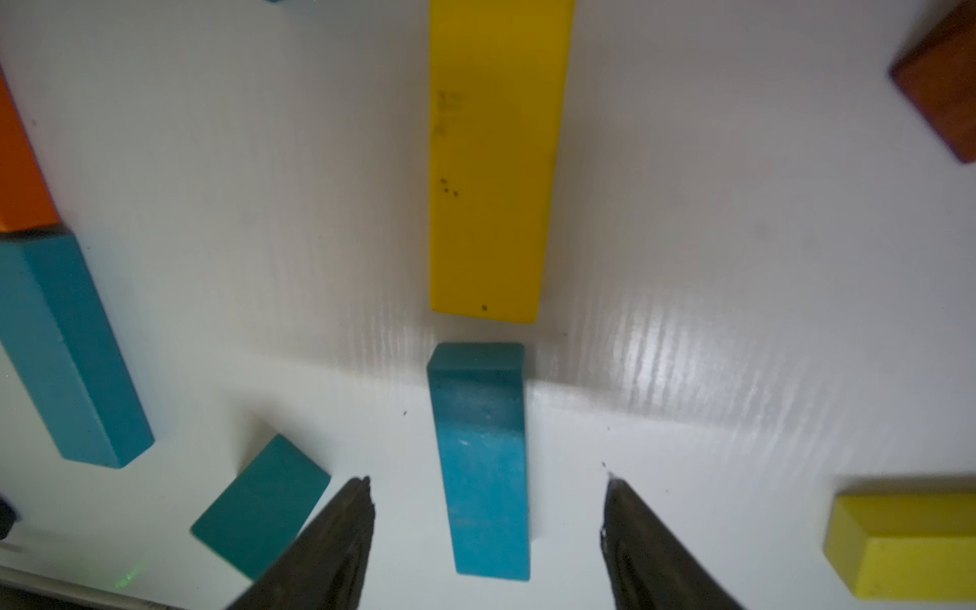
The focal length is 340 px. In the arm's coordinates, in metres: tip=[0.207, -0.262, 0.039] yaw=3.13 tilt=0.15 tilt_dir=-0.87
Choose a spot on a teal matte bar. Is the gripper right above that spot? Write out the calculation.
Teal matte bar: pixel (484, 463)
Where the gripper would land: (491, 454)
Error right in the picture ~ -0.003 m
Error up in the picture ~ -0.004 m
Picture right, in the arm's axes = (cos(yaw), sin(yaw)) = (cos(3.13), sin(3.13)) = (-1.000, 0.012)
Picture up, in the arm's axes = (-sin(yaw), cos(yaw)) = (-0.012, -1.000)
Move = error right * picture right + error up * picture up = -0.003 * (-1.000, 0.012) + (-0.004) * (-0.012, -1.000) = (0.003, 0.004) m
Target = tip + move = (0.207, -0.262) + (0.003, 0.004) = (0.210, -0.258) m
Length of the move = sqrt(0.003**2 + 0.004**2) = 0.005 m
Lined up (within 0.02 m)? 0.005 < 0.02, so yes
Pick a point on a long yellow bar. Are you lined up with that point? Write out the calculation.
Long yellow bar: pixel (491, 158)
Where the gripper would land: (491, 454)
Error right in the picture ~ 0.000 m
Error up in the picture ~ 0.082 m
Picture right, in the arm's axes = (cos(yaw), sin(yaw)) = (cos(3.13), sin(3.13)) = (-1.000, 0.012)
Picture up, in the arm's axes = (-sin(yaw), cos(yaw)) = (-0.012, -1.000)
Move = error right * picture right + error up * picture up = 0.000 * (-1.000, 0.012) + 0.082 * (-0.012, -1.000) = (-0.001, -0.082) m
Target = tip + move = (0.207, -0.262) + (-0.001, -0.082) = (0.206, -0.344) m
Length of the move = sqrt((-0.001)**2 + (-0.082)**2) = 0.082 m
Lined up (within 0.02 m)? 0.082 >= 0.02, so no
